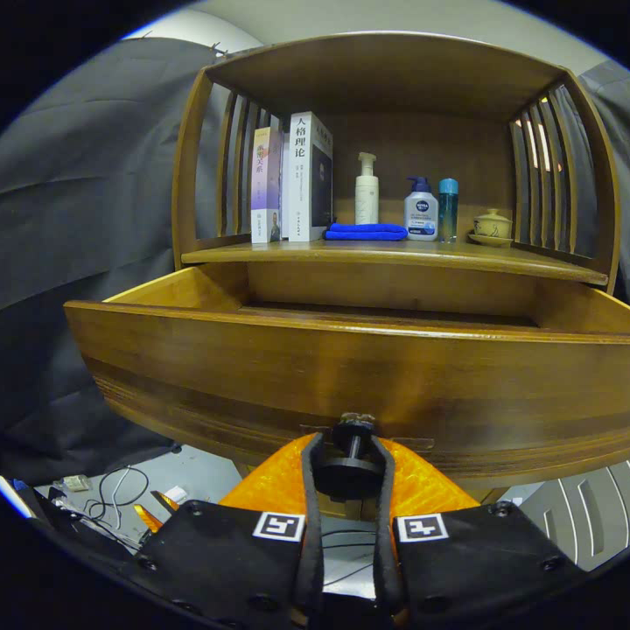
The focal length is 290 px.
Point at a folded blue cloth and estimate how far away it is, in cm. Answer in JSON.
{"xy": [365, 231], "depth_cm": 44.6}
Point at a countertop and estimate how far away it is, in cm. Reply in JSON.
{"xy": [391, 254], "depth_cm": 28.2}
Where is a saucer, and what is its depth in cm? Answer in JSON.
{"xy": [490, 241], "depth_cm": 47.2}
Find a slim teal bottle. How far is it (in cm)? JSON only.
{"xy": [449, 208], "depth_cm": 46.6}
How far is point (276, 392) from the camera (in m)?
0.148
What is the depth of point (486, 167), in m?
0.494
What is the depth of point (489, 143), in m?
0.468
